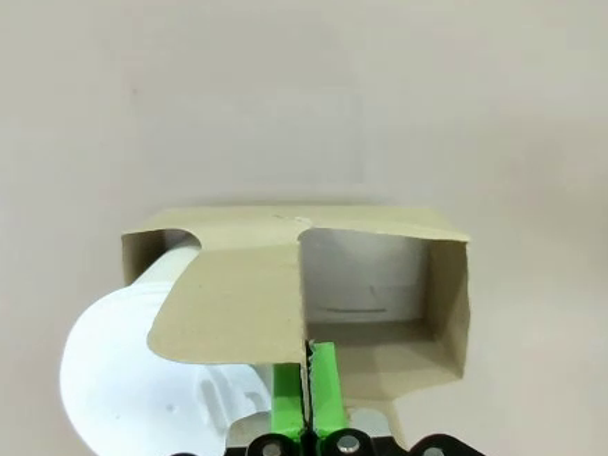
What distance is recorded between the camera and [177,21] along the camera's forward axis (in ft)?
1.494

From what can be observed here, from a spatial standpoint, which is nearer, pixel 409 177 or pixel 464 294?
pixel 464 294

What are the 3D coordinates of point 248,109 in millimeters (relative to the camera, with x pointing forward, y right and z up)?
(460, -51, 111)

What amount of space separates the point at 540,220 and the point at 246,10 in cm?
35.0

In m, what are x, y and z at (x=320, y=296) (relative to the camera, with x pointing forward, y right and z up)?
(0.468, 0.016, -0.064)

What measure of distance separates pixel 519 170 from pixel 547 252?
86 millimetres

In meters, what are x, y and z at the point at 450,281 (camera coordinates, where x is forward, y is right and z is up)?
(0.413, 0.124, -0.044)

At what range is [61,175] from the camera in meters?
0.464

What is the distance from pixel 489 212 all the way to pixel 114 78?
0.385 metres

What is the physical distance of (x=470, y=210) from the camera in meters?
0.463

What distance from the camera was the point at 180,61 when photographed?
45.8 cm

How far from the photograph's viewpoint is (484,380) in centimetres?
47.2

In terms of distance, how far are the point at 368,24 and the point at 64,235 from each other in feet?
1.189

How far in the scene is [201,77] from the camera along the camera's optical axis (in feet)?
1.504

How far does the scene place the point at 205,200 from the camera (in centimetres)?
46.6

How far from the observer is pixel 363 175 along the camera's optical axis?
462 millimetres

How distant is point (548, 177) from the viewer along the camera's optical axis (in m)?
0.460

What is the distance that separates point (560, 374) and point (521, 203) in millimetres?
186

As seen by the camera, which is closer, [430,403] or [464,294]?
[464,294]

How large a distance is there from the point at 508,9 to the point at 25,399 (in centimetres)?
66.0
